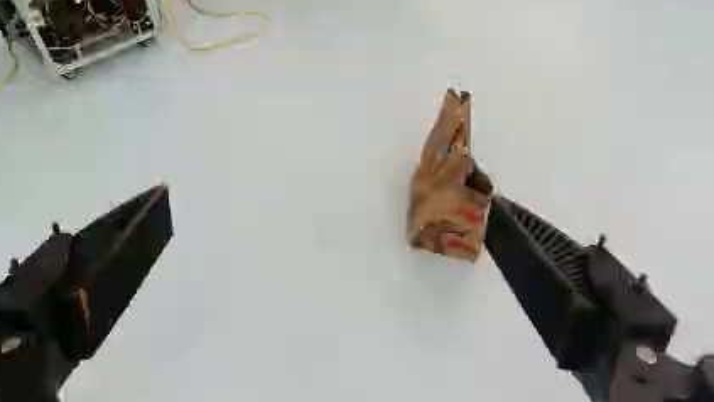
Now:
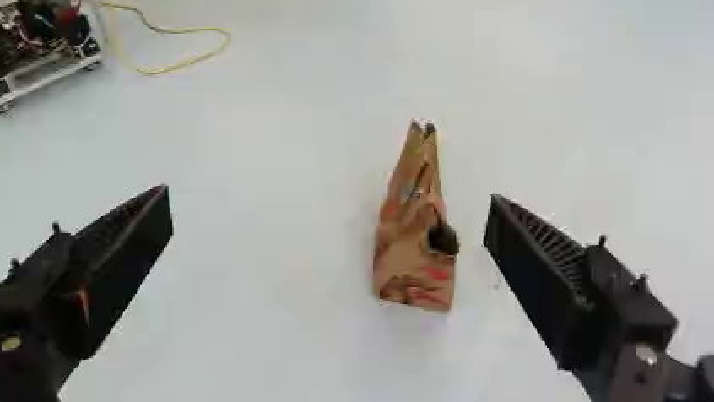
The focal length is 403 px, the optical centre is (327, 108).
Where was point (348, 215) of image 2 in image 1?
[384, 177]
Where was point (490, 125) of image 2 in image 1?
[516, 106]
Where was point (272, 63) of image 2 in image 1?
[310, 45]
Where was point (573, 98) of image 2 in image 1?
[596, 85]
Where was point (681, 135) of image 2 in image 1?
[700, 122]
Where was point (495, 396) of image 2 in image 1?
[519, 331]
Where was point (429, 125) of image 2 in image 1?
[464, 93]
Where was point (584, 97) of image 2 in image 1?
[608, 84]
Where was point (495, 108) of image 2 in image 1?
[521, 92]
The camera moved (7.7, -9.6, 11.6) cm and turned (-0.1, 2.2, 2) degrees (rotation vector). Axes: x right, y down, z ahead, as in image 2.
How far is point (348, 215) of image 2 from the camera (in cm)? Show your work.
In image 1: (384, 177)
Lens distortion: small
With the camera's turn undone = (384, 177) rotated by (0.1, -2.2, -2) degrees = (371, 174)
Disparity in y = 174 - 215 = -41 px
Pixels from centre = 174 - 108 = 66 px
Depth = (focal length · move down - pixels from centre · move ahead) / disparity = (403 · (-9.6) - 66 · 11.6) / (-41) = (-3868.8 - 765.6) / (-41) = -4634.4 / (-41) = 113.0 cm
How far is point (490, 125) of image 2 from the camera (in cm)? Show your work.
In image 1: (516, 106)
Lens distortion: small
With the camera's turn undone = (516, 106) rotated by (0.1, -2.2, -2) degrees = (497, 99)
Disparity in y = 99 - 125 = -26 px
Pixels from centre = 99 - 108 = -9 px
Depth = (focal length · move down - pixels from centre · move ahead) / disparity = (403 · (-9.6) - (-9) · 11.6) / (-26) = (-3868.8 - (-104.4)) / (-26) = -3764.4 / (-26) = 144.8 cm
